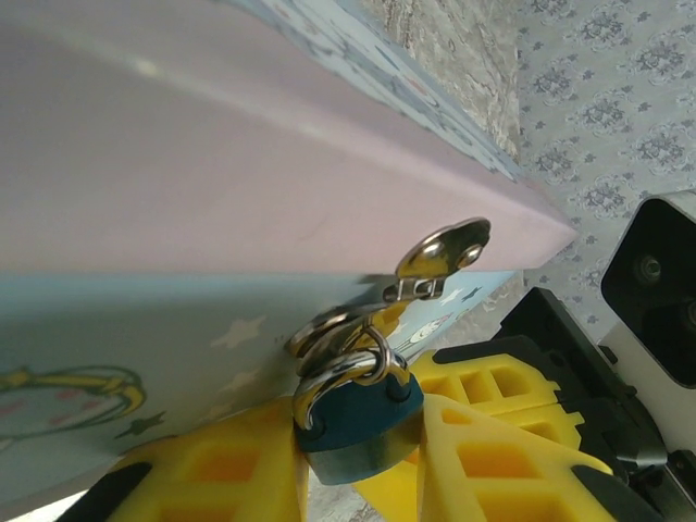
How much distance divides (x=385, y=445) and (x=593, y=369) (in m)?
0.098

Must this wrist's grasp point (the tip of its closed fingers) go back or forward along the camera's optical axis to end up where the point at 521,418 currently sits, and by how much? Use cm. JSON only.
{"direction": "forward", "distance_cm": 3.1}

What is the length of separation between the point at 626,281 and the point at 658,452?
51 millimetres

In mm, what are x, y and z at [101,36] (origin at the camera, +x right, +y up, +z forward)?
(-17, 15, 28)

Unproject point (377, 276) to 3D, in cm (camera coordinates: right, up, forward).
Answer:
(0.4, -0.2, 7.0)

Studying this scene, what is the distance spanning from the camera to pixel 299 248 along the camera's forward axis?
51mm

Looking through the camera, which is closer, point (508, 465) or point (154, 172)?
point (154, 172)

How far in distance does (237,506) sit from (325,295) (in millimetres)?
31

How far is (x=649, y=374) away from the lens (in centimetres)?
13.6

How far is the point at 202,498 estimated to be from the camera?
5.8 centimetres

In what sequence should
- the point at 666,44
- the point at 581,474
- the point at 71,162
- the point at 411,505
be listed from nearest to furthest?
the point at 71,162 → the point at 581,474 → the point at 411,505 → the point at 666,44

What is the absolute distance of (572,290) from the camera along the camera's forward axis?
2.065 feet

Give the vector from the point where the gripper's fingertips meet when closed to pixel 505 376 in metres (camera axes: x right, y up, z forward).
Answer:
(0.048, -0.002, 0.044)

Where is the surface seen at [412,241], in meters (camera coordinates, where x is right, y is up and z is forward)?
(0.009, 0.003, 0.064)

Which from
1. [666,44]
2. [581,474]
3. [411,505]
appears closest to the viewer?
[581,474]

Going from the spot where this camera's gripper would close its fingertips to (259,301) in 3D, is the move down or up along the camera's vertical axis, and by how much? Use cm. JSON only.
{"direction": "up", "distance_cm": 3.0}

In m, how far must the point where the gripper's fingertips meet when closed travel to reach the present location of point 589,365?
0.093

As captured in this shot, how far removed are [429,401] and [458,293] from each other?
1.22 inches

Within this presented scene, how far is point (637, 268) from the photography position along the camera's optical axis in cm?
12.4

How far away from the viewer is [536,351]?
14.4 cm

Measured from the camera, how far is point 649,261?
4.72 inches

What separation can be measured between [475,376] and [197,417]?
91 mm

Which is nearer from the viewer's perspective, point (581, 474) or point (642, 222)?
point (581, 474)

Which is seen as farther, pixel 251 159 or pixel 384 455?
pixel 384 455

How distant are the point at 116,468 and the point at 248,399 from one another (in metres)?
0.023

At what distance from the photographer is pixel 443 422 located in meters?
0.077

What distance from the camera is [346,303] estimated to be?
74 millimetres
